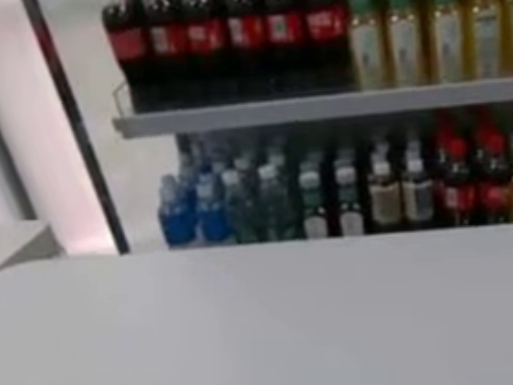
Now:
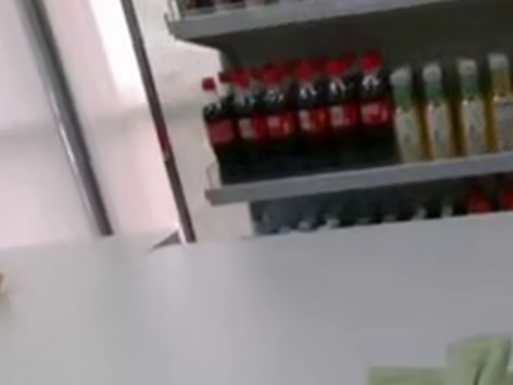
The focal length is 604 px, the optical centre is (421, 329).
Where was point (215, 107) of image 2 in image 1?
[118, 9]
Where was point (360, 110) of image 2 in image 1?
[306, 20]
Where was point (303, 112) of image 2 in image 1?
[234, 21]
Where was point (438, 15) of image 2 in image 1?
out of view
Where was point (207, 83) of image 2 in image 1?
out of view
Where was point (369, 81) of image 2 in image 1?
out of view
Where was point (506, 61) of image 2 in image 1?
out of view
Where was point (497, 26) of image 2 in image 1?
out of view
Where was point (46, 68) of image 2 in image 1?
out of view
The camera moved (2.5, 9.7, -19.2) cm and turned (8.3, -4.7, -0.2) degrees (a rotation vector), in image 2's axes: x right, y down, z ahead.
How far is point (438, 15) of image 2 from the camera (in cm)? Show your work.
Same point in image 1: out of view, so can't triangulate
Depth ≈ 146.2 cm
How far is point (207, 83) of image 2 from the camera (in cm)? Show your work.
Same point in image 1: out of view, so can't triangulate
Depth ≈ 129.5 cm
